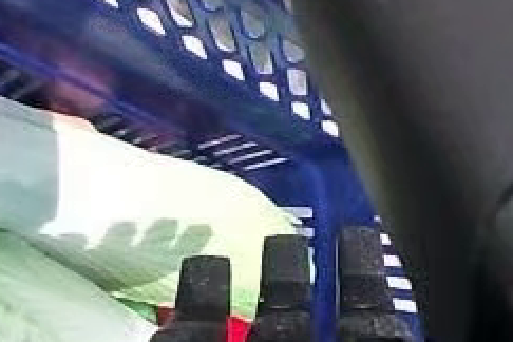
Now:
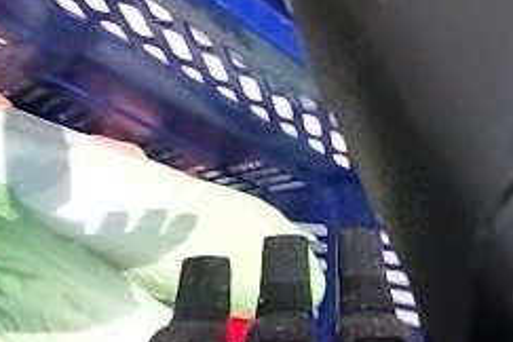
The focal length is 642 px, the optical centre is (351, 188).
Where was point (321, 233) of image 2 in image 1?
[306, 216]
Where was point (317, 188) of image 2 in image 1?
[302, 163]
